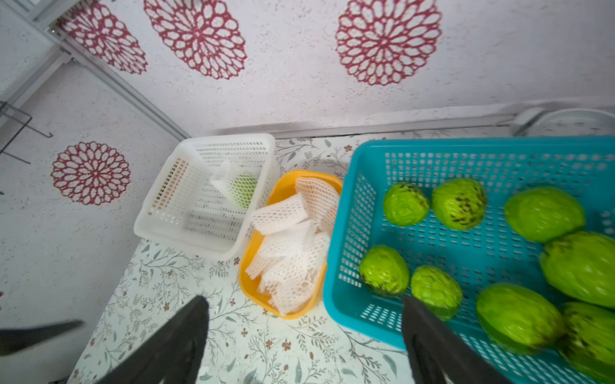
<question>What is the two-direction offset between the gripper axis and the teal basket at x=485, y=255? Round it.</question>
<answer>0.27 metres right, 0.14 metres down</answer>
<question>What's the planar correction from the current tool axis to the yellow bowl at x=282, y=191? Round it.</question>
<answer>0.05 metres left, 0.13 metres down</answer>
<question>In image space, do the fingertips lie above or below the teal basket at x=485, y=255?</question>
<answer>below</answer>
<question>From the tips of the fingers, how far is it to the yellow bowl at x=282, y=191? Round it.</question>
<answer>approximately 0.39 metres</answer>
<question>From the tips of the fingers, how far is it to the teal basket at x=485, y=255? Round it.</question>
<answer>approximately 0.35 metres</answer>
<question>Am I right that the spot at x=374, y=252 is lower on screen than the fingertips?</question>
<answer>no</answer>
